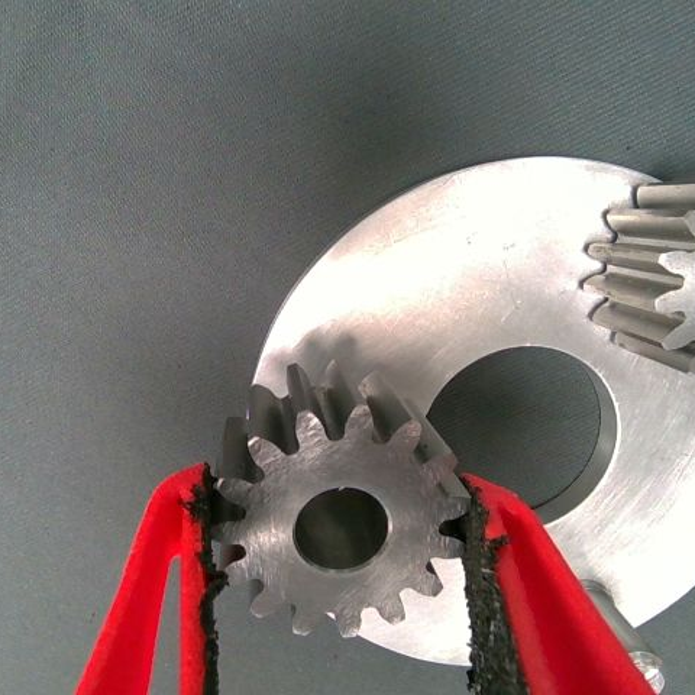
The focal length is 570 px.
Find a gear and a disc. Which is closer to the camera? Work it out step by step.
Gear: at (675, 277), depth ≈ 10.7 cm
Disc: at (458, 290), depth ≈ 13.1 cm
Compare the depths: 10.7 < 13.1
Answer: gear
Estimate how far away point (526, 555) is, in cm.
7.6
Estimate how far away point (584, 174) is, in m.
0.126
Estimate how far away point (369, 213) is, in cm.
12.9
